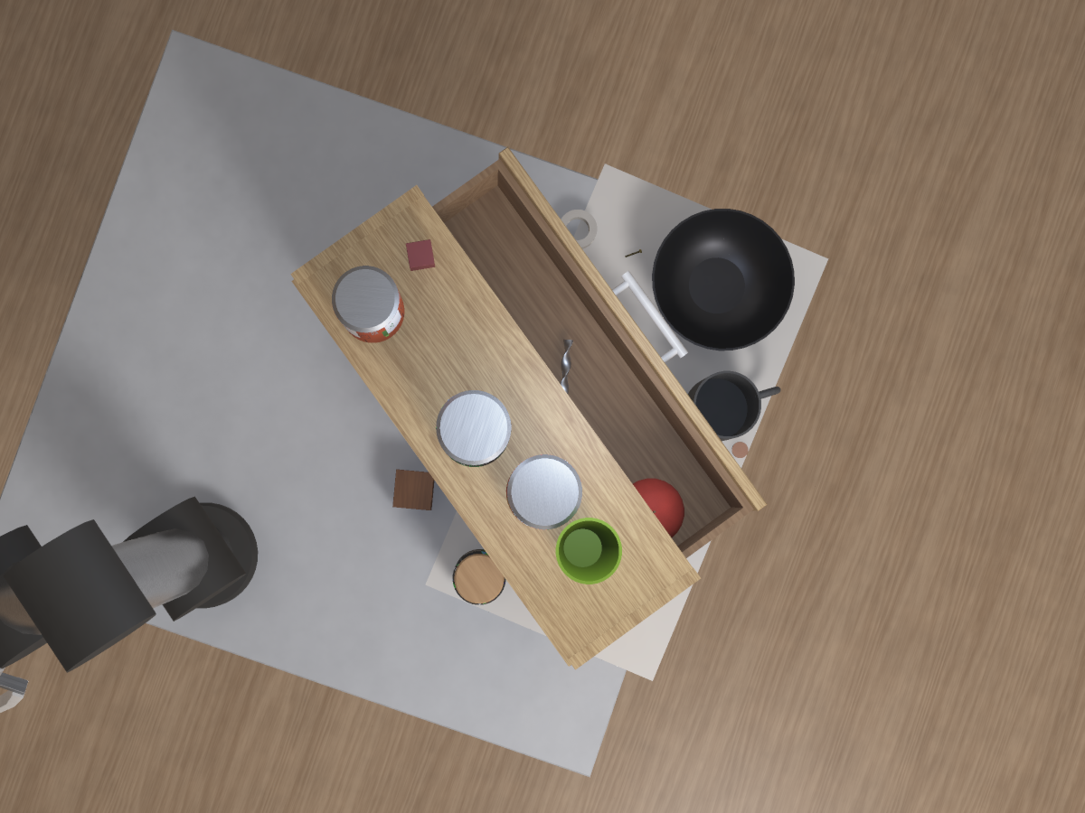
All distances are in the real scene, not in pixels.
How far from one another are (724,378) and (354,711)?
122.0cm

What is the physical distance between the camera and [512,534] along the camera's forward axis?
1.855 metres

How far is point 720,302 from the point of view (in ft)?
8.055

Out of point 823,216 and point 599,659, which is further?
point 823,216

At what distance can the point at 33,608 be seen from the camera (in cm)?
179.6

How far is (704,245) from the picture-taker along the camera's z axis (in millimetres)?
2452

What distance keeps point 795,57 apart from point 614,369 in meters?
1.585

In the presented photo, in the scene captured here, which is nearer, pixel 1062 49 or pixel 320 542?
pixel 320 542

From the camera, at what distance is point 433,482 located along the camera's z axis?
240.1cm

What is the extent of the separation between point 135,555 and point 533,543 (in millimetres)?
443

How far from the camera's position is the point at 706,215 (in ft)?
7.893

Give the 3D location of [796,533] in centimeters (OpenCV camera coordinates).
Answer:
(47.8, 23.9, 335.8)

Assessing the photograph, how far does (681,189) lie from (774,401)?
17.32 inches

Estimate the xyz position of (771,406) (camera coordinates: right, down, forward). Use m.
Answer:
(0.433, 0.001, 3.369)

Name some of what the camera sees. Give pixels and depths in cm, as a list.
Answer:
- mug (730, 403): 244.8 cm
- cup (589, 550): 185.3 cm

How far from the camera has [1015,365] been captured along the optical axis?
3388mm

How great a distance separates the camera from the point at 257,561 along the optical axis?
241.4 cm

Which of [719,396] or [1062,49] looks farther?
[1062,49]
